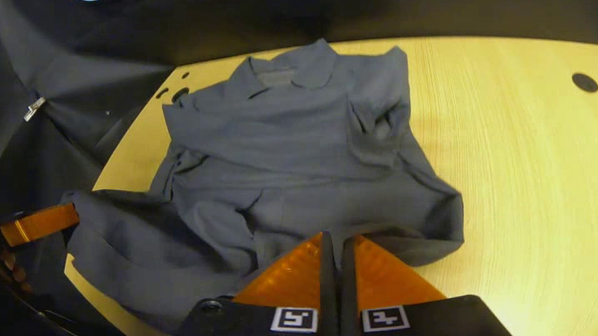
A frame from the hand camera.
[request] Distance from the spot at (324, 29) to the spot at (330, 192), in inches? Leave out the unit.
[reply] 13.7
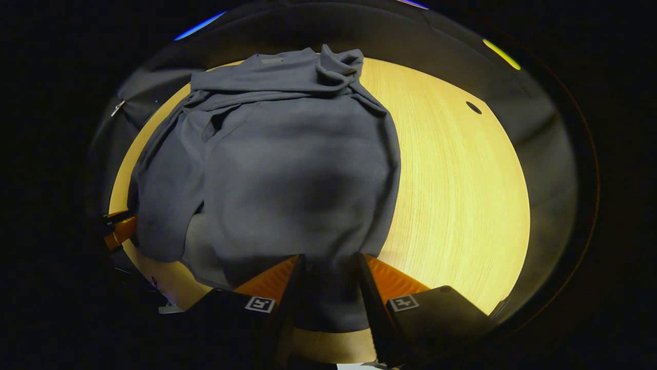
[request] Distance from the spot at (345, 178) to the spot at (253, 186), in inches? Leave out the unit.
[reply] 3.5
